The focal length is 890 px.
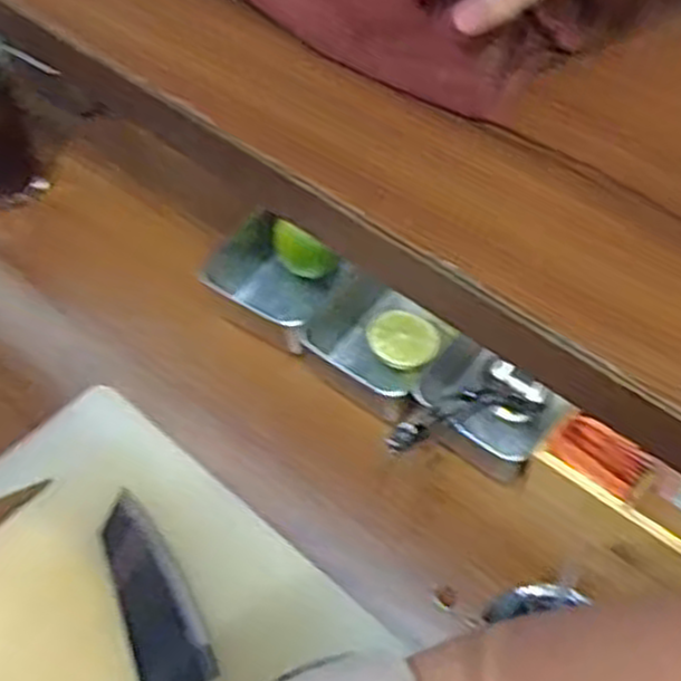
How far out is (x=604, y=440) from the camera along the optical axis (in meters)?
0.614

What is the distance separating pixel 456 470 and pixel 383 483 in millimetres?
59

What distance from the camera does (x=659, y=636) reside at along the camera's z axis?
27.7cm

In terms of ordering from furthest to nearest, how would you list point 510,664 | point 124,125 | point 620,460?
point 124,125 > point 620,460 > point 510,664

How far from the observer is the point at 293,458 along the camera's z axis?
0.728 metres

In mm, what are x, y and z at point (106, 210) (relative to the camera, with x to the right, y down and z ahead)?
(-251, -142, 1034)

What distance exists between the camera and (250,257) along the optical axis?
81.0 centimetres

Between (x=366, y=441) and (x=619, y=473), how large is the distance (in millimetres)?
210

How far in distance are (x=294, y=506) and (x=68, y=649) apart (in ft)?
0.603

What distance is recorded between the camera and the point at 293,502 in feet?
2.347

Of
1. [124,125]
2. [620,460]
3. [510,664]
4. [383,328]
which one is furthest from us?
[124,125]

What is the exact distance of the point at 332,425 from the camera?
73.6 centimetres

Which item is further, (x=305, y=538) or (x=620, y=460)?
(x=305, y=538)

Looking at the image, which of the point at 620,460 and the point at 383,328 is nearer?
the point at 620,460

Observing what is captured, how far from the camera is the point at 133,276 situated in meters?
1.121

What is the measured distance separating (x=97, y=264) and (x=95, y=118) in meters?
0.190

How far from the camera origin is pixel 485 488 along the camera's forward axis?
2.192 feet

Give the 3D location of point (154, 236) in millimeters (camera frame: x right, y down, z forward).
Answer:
(-215, -123, 1108)

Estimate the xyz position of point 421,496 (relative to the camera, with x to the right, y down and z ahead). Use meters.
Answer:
(0.064, 0.122, 0.690)

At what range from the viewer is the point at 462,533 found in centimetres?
66.6

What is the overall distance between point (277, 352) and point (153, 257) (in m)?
0.417

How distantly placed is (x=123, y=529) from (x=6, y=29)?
41.0 centimetres

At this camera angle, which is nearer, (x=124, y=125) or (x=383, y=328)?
(x=383, y=328)
